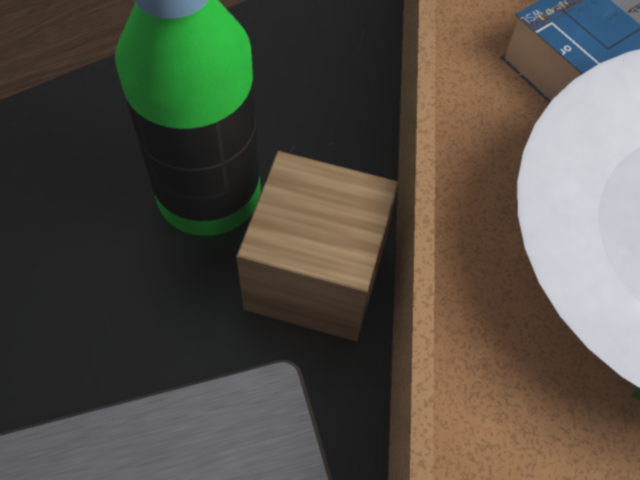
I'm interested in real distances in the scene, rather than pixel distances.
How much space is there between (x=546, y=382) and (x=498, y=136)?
145 mm

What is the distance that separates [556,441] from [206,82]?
22.3 centimetres

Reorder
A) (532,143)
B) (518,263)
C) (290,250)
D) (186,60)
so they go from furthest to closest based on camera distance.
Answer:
(518,263) > (532,143) > (290,250) > (186,60)

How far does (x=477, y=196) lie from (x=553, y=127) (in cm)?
6.0

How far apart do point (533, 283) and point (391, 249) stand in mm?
74

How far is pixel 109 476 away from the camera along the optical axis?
32.6 cm

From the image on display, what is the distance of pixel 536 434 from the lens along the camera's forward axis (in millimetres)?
350

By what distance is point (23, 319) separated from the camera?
373mm

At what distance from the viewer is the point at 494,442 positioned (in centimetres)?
34.8

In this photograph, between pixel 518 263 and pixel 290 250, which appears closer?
pixel 290 250

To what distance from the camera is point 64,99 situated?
439 millimetres

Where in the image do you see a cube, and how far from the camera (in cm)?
(315, 244), 33.1 cm

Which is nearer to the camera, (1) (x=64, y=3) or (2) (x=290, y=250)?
(2) (x=290, y=250)

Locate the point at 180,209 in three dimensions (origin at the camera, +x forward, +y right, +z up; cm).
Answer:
(37.9, -7.0, 1.5)

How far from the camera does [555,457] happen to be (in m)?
0.345

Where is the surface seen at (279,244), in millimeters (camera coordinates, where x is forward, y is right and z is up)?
(331, -18, -2)

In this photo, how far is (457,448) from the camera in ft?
1.134

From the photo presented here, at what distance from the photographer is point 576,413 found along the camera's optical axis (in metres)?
0.355
